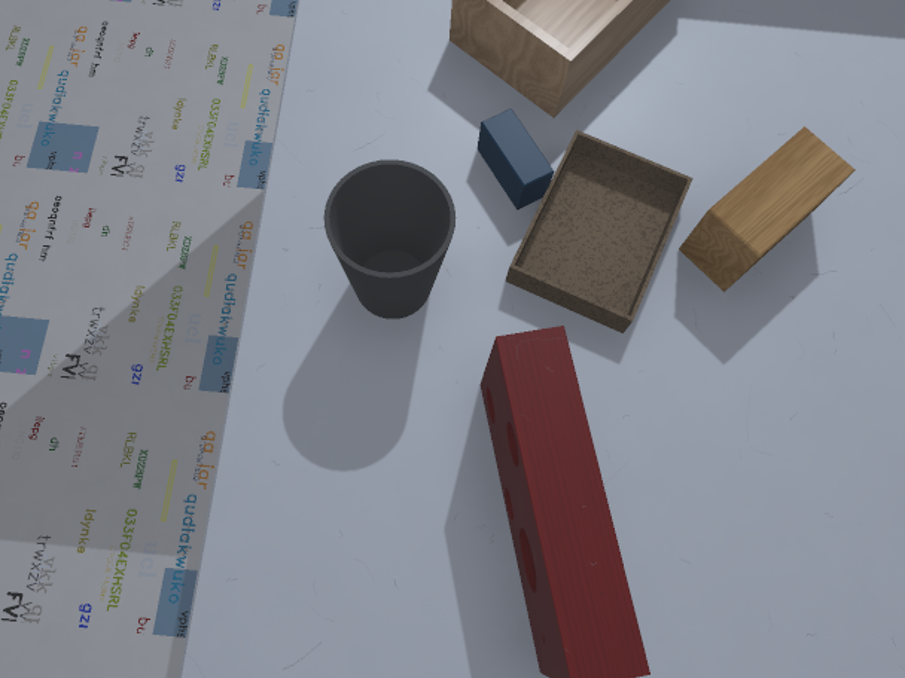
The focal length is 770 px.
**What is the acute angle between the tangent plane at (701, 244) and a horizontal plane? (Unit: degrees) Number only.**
90

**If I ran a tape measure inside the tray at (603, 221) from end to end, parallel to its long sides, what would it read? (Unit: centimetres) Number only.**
11.1

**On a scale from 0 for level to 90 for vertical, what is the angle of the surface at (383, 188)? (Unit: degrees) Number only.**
83

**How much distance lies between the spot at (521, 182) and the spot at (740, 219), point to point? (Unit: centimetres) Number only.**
13.9

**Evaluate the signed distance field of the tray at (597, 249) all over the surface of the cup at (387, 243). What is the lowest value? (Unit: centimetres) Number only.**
4.7

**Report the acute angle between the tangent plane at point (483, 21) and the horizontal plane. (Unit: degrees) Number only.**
90

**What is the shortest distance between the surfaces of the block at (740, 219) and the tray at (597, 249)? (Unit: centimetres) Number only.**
1.2

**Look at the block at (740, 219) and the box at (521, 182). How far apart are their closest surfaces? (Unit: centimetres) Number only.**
9.9

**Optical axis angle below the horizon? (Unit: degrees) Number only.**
71

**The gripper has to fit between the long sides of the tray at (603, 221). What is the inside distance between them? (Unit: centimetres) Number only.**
8.1

